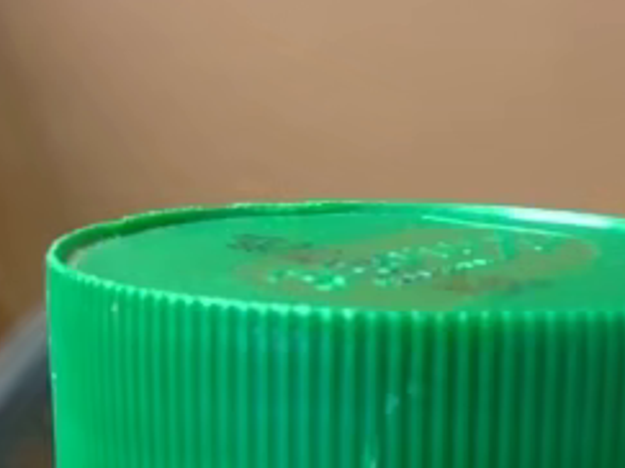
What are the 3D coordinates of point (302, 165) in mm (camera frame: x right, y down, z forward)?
(-5, -49, 638)

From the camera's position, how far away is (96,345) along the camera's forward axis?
6.4cm

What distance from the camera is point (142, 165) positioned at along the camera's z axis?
68.8 cm

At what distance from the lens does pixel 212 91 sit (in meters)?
0.625

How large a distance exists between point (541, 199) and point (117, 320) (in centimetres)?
55.5

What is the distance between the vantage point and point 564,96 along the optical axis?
538 millimetres

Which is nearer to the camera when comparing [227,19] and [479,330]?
[479,330]

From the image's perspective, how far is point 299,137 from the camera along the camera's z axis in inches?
24.55

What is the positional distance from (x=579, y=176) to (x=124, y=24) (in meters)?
0.334

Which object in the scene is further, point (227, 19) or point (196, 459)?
point (227, 19)

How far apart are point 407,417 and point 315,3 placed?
532 millimetres

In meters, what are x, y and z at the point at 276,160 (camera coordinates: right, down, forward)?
(-0.025, -0.053, 0.643)

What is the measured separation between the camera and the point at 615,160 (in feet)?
1.808

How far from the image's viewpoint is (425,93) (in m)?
0.570

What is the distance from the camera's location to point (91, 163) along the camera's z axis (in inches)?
27.74

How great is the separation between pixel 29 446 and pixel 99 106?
0.301 meters

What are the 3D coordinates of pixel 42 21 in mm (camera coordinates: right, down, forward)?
(-189, -149, 641)

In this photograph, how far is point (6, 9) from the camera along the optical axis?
2.113 ft

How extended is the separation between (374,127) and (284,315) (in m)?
0.552
